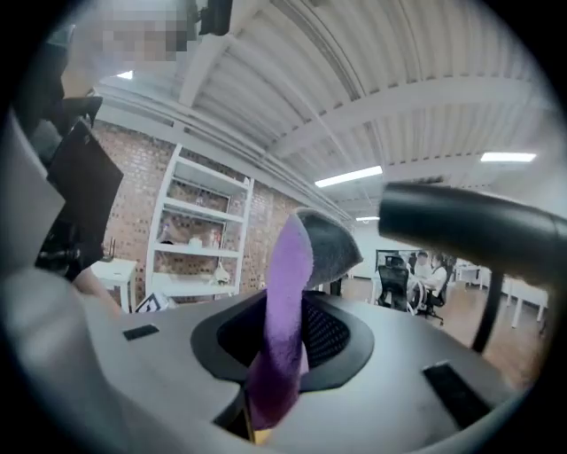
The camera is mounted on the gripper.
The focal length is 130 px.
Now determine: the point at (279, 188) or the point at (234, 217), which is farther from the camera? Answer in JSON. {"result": "point at (279, 188)"}
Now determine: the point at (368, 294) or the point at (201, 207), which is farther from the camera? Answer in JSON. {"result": "point at (368, 294)"}
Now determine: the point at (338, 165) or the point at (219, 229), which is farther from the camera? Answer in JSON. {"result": "point at (338, 165)"}
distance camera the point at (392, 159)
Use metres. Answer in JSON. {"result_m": 2.03}
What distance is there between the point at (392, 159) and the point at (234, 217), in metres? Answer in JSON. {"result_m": 2.97}
